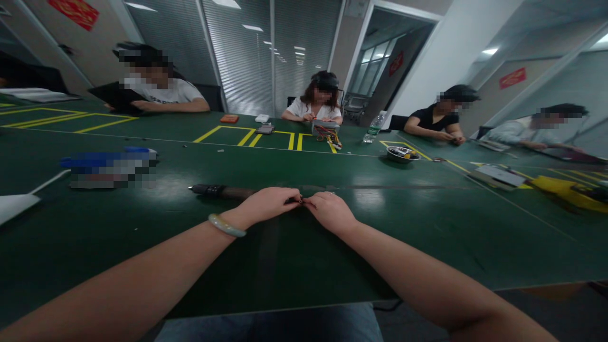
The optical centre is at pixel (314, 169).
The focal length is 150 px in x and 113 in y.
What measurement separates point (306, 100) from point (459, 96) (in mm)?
1091

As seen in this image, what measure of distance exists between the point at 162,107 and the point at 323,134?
94.0 centimetres

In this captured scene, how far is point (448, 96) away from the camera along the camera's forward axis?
3.648ft

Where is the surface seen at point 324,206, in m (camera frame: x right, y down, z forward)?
(0.020, 0.097, 0.294)

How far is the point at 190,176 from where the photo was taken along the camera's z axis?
42.6 cm

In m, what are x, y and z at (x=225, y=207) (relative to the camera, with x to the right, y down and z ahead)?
(-0.218, 0.122, 0.359)

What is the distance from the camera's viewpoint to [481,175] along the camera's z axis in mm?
646

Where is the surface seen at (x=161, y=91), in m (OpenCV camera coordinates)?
(-1.057, -0.718, 1.009)

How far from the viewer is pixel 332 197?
312 mm

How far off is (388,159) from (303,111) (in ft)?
2.916

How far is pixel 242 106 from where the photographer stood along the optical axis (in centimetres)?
271.3

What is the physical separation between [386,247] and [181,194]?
0.475 metres

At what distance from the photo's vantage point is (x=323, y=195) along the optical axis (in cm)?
32.5

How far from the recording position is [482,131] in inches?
69.50

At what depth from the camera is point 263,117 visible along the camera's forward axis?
971 mm

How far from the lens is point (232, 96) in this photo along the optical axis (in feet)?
8.319
